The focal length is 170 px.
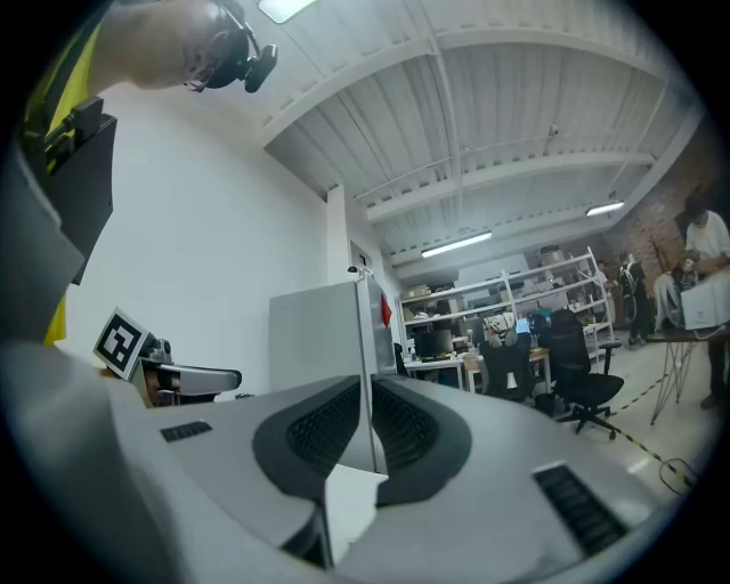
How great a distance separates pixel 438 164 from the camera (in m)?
1.584

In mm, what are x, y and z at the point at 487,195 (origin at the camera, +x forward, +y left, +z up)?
(2003, -1749, 1332)

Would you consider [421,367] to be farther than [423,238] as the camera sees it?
No

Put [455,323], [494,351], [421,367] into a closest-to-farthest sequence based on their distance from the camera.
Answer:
[494,351] → [421,367] → [455,323]

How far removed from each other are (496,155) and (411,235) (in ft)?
6.005

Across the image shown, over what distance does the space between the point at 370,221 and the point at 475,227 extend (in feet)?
6.780

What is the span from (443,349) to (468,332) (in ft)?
1.558

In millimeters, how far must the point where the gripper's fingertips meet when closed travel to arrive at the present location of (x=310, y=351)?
683

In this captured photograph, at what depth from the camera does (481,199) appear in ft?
6.824

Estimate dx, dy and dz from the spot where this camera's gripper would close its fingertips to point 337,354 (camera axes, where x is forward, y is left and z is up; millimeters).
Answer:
(561, 109, -214)

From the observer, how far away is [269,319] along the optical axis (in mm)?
822

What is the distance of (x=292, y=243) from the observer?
122.6 centimetres

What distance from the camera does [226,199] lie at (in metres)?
0.786

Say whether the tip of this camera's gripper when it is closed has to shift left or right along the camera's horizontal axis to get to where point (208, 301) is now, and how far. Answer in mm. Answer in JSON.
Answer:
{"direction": "left", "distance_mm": 718}

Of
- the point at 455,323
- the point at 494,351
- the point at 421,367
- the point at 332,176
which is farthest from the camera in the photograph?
the point at 455,323

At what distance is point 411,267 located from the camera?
148.81 inches

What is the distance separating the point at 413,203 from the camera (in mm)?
1940

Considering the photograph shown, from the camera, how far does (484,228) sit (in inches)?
111.55

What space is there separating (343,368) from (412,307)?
295.6cm

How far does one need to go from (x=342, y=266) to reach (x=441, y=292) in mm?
2103

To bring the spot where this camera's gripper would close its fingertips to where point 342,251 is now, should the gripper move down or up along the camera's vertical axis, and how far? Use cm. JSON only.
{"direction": "up", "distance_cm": 38.8}

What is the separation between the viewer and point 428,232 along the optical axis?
9.508ft

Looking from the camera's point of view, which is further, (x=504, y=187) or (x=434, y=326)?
(x=434, y=326)

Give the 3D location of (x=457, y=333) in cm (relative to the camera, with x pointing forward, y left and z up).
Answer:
(285.9, -166.8, -82.4)

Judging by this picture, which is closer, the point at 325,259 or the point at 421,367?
the point at 325,259

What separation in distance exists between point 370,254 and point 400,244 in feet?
4.918

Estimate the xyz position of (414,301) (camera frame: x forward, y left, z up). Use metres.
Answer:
(3.291, -0.952, -0.264)
